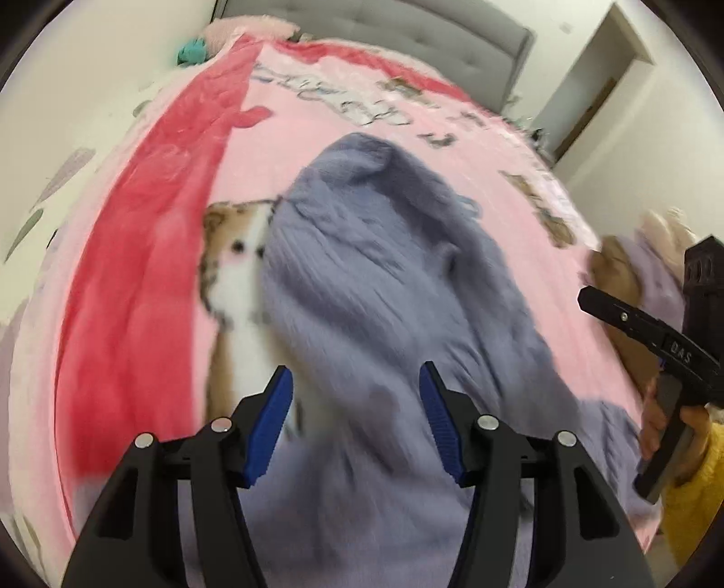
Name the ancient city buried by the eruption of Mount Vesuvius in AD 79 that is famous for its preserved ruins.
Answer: Pompeii.
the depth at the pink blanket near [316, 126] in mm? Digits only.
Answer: 349
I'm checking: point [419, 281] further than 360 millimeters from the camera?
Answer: no
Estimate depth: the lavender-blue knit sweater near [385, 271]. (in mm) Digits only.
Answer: 203
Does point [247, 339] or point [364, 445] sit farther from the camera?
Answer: point [247, 339]
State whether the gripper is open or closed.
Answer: Open.
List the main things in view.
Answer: Bed, gray headboard, pink patterned blanket, grayish-blue garment, pillow, gripper fingers, another handheld gripper, hand, yellow sleeve, doorway.
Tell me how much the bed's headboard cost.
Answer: Can't tell from the photo.
